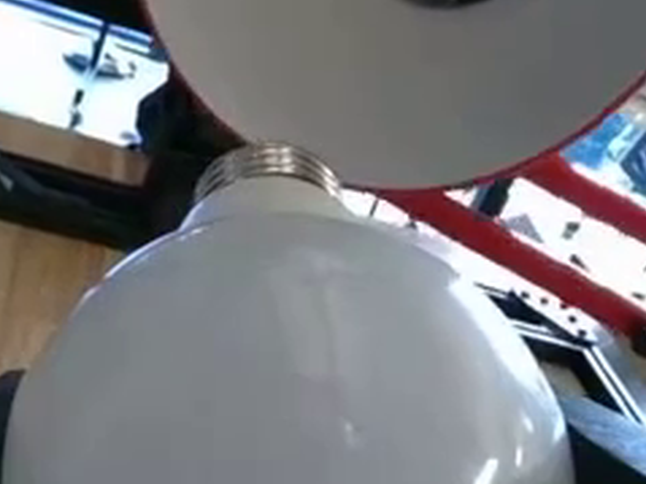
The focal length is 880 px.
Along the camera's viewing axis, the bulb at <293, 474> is 68 mm out.
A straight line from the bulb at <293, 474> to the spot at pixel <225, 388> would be 9 mm long.
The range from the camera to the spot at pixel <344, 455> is 69 mm.
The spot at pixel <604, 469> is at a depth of 83 mm.
